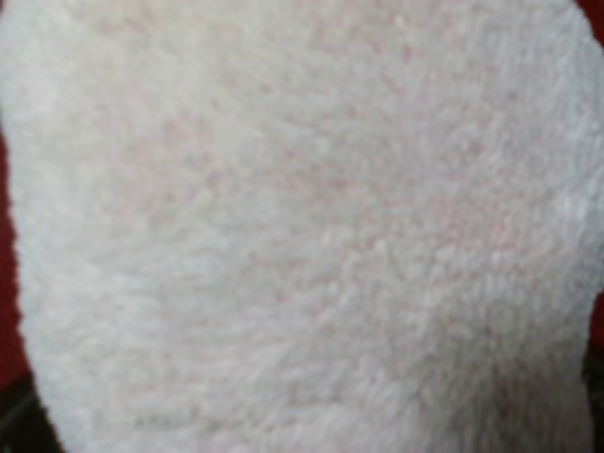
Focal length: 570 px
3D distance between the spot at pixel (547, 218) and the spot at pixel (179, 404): 1.7 in
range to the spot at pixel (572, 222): 2.6 in
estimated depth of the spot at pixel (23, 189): 2.7 in
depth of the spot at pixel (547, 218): 2.5 in
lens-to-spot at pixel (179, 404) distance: 2.4 in
